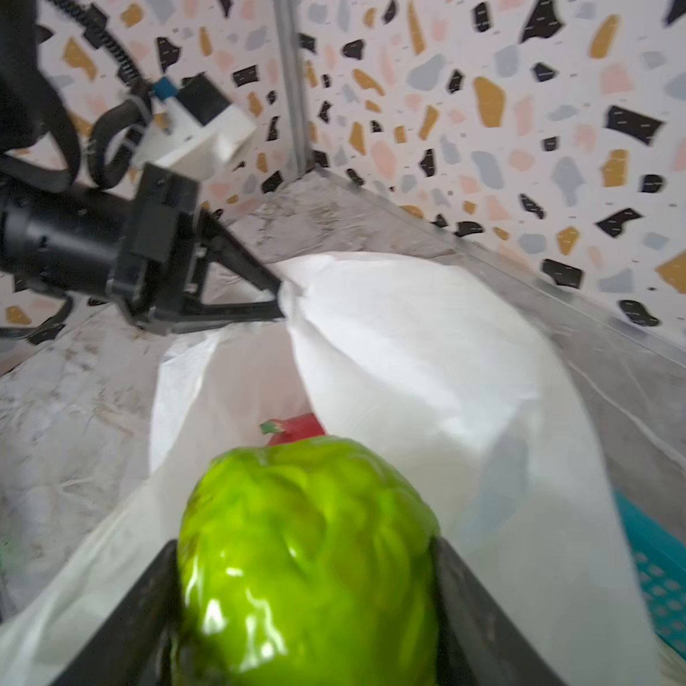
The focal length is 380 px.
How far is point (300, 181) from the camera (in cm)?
77.1
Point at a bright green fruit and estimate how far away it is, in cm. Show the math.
Pixel: (305, 565)
Endpoints: (178, 561), (431, 561)
Apparent size = 431 - 178 = 253 px
Actual size ≈ 4.9 cm
Distance = focal length · actual size / apparent size = 380 · 4.9 / 253 = 7.4 cm
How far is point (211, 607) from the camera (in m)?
0.067
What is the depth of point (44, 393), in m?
0.542
